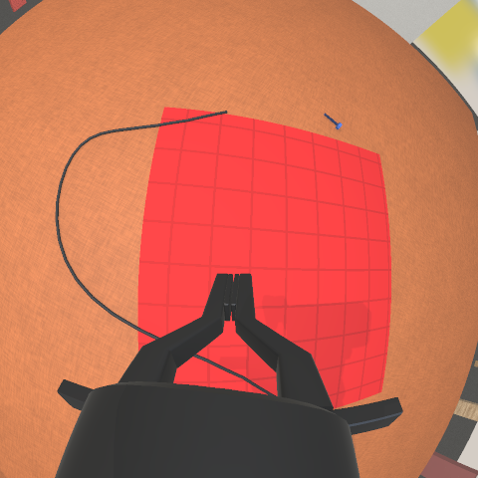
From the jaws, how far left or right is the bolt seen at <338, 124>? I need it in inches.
4.3 in right.

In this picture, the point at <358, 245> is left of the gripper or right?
right

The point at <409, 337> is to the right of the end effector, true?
Yep

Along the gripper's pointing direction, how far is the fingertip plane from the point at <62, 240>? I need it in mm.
I'd say 50 mm.

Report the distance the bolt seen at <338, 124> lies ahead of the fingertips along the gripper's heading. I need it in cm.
About 19.8 cm along the axis.

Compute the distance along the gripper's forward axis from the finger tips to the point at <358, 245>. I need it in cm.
12.4 cm more.

